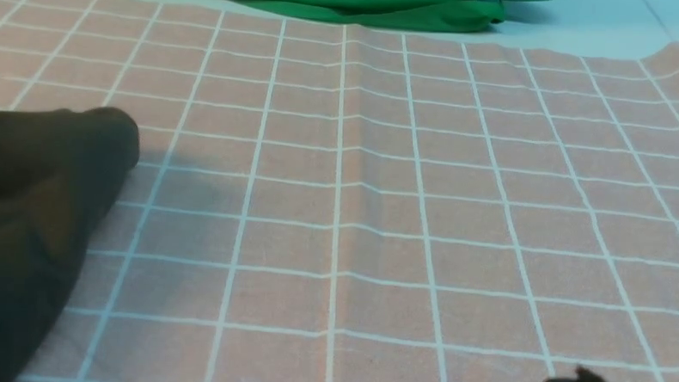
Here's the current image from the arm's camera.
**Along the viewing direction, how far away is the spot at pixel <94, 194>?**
34.4cm

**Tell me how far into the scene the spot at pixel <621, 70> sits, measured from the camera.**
59.4cm

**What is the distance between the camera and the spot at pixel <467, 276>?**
37.2cm

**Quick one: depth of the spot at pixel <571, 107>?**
53.5cm

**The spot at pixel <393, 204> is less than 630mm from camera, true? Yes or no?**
yes

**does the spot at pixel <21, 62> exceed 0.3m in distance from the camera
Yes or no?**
yes

